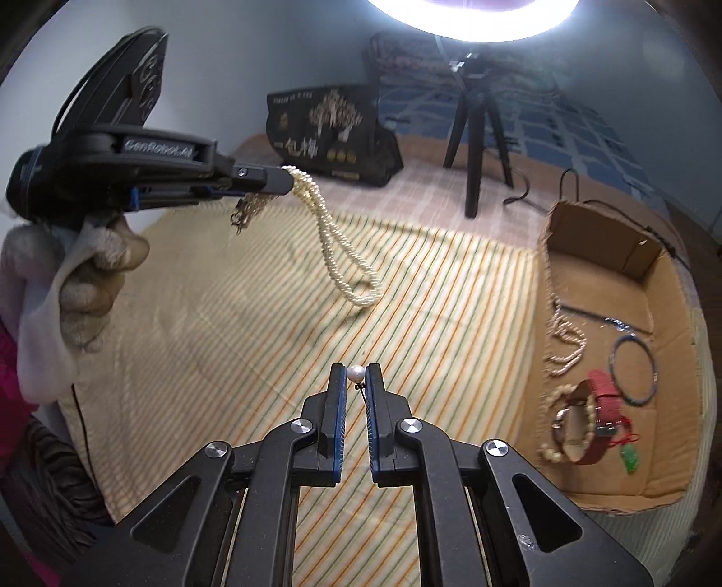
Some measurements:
the point at 505,424 distance from viewpoint (centimeters): 16.7
farther object (the single pearl near 355,373 | the point at 371,95): point at 371,95
the striped sheet near 226,316 to the single pearl near 355,373 dist (centimeters): 20.5
further back: the point at 268,306 or the point at 203,263: point at 203,263
measured distance the point at 180,387 to the point at 371,95 (centimeters): 40.0
distance camera to the striped sheet near 226,316 (centimeters): 27.3
sensor-to-point at 559,343 distance (centimeters): 18.8
